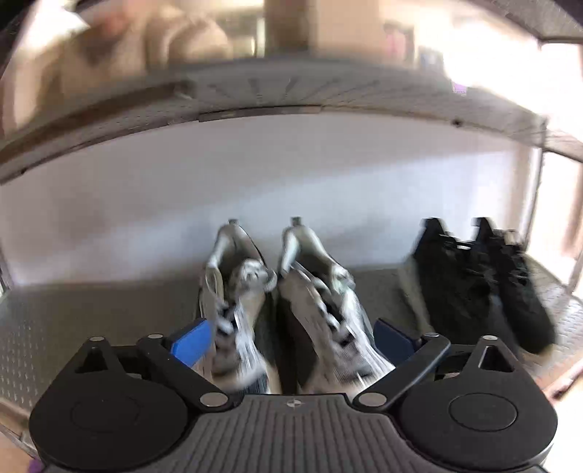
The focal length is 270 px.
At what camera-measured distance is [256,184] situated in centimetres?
36.5

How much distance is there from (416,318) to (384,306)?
0.05 meters

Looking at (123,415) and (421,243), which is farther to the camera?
(421,243)

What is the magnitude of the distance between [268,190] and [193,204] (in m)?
0.11

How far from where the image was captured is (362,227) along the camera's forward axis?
40.3 centimetres

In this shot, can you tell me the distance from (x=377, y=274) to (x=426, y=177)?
17.1 centimetres

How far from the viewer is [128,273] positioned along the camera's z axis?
0.40 meters

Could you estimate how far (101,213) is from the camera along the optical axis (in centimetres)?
36.1

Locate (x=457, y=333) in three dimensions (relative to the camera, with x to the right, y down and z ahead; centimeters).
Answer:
(15.7, 8.1, 22.4)

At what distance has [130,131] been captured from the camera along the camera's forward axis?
310 millimetres

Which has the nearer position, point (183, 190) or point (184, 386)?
point (184, 386)

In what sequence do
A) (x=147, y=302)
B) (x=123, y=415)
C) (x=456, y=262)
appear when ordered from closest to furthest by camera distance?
1. (x=123, y=415)
2. (x=456, y=262)
3. (x=147, y=302)

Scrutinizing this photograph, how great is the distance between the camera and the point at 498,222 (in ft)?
1.41

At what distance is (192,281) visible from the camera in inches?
14.86

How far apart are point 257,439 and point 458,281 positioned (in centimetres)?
27.2

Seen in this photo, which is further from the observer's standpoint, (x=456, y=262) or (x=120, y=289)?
(x=120, y=289)

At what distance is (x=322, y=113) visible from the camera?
32.9 cm

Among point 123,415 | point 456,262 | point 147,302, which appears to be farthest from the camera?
point 147,302

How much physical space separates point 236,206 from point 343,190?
0.15 m

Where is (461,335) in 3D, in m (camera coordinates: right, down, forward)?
(0.159, 0.083, 0.219)

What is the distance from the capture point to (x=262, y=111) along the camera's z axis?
0.32m

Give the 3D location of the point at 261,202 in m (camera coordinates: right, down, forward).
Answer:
(-0.053, -0.069, 0.376)

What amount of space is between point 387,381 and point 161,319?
312 millimetres
